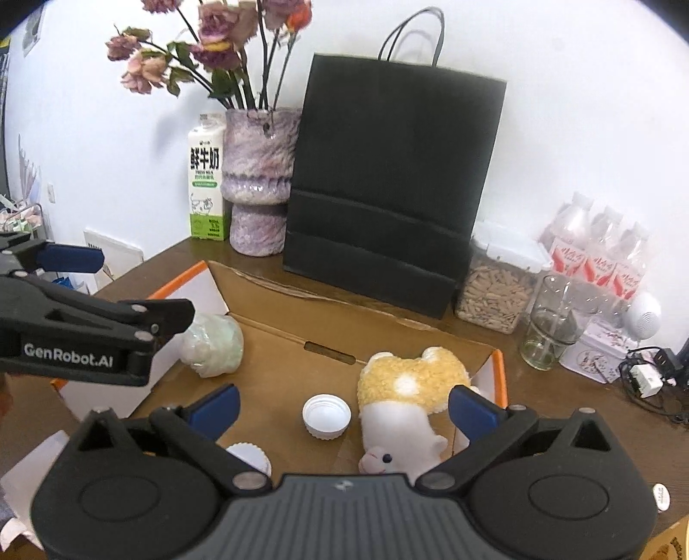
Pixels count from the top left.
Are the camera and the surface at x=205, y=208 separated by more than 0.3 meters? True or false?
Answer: true
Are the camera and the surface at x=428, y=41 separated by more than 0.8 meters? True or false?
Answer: false
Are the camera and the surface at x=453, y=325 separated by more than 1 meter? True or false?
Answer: false
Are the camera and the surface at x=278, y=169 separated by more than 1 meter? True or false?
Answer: false
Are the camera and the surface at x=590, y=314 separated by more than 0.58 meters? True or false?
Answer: false
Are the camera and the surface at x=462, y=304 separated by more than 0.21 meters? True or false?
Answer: true
